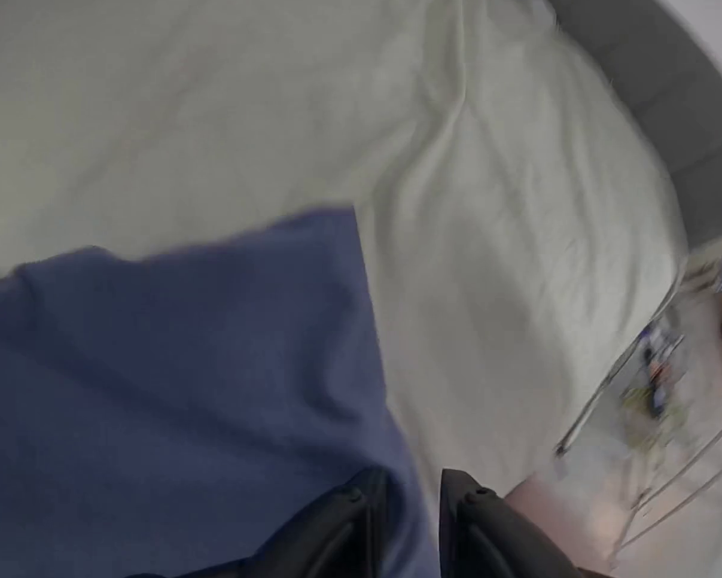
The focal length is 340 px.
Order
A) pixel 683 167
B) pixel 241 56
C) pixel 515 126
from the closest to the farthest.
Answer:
pixel 241 56
pixel 515 126
pixel 683 167

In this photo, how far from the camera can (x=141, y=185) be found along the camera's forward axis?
0.497 ft

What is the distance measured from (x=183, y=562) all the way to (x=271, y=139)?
0.734 feet

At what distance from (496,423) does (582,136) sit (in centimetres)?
46.2

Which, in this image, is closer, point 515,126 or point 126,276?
point 126,276

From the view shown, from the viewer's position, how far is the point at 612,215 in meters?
0.368

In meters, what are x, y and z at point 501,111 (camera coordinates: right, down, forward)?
(0.144, -0.200, 0.321)

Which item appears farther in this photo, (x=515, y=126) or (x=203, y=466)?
(x=515, y=126)

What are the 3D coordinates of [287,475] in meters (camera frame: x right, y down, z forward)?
(-0.034, 0.077, 0.128)

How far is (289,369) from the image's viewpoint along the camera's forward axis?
0.141 meters

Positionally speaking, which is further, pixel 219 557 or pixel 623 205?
pixel 623 205

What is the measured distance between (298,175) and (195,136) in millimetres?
67

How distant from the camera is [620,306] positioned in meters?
0.311

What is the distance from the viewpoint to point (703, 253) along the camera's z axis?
0.466m

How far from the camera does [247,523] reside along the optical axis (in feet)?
0.381

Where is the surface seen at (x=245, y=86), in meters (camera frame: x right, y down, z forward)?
(-0.081, -0.135, 0.197)

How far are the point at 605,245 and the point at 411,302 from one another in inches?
11.91

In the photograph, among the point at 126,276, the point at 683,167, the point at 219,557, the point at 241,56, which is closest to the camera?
the point at 219,557

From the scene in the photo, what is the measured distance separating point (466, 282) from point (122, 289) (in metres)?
0.198

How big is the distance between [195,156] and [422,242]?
0.145m

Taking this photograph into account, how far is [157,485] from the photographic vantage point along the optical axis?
11.4 centimetres

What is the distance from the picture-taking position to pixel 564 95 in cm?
43.8

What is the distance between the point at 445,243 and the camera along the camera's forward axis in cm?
21.9
